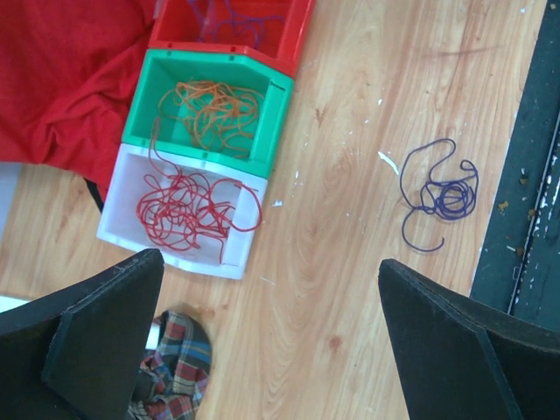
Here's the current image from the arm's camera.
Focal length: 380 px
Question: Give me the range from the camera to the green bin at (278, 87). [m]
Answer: 0.434

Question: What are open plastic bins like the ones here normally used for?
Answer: Storing and sorting small items

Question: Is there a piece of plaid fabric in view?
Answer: Yes, near the bottom left.

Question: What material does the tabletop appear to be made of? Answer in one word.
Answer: Wood

